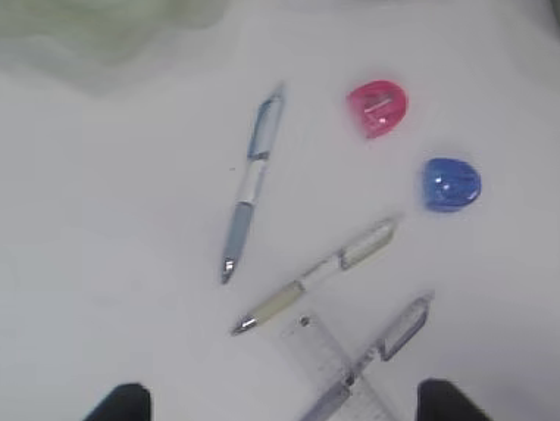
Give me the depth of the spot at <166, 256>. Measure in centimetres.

Maybe 47.1 centimetres.

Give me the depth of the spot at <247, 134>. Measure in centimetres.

Maybe 50.8 centimetres.

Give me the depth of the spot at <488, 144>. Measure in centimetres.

Maybe 55.1 centimetres.

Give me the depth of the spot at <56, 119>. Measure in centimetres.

Maybe 48.0 centimetres.

